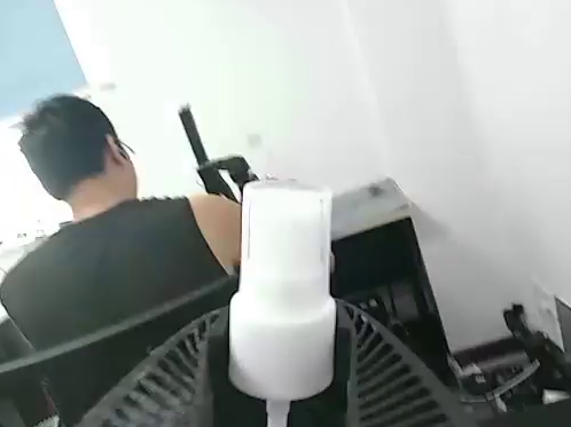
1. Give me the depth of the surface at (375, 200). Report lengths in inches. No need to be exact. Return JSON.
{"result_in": 66}
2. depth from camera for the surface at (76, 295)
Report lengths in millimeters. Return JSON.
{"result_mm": 889}
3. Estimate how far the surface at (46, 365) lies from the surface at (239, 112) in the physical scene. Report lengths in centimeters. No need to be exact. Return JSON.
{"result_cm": 121}
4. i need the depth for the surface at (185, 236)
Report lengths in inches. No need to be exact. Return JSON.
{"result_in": 36}
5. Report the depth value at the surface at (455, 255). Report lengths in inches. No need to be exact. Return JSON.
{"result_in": 63}
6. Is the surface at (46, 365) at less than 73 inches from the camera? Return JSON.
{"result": true}
